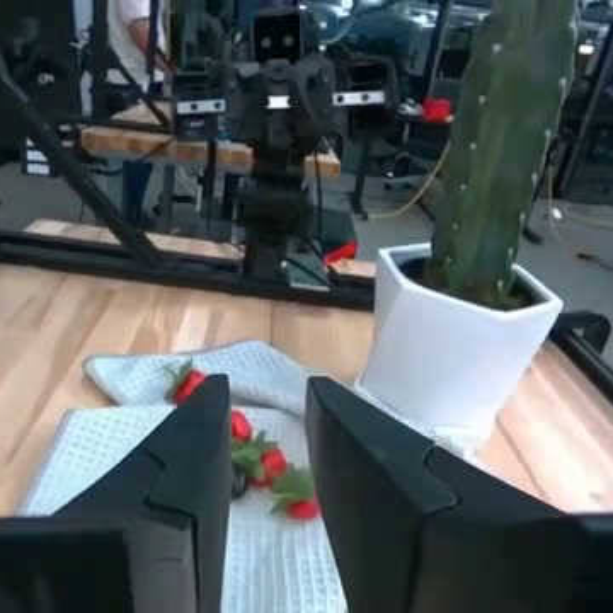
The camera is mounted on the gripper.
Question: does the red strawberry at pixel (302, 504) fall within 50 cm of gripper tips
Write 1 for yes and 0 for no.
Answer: 1

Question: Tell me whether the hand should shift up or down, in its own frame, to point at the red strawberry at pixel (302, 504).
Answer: down

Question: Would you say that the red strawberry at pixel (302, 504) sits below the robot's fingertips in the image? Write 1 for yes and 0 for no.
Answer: 1

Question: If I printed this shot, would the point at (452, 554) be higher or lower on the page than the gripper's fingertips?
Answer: lower

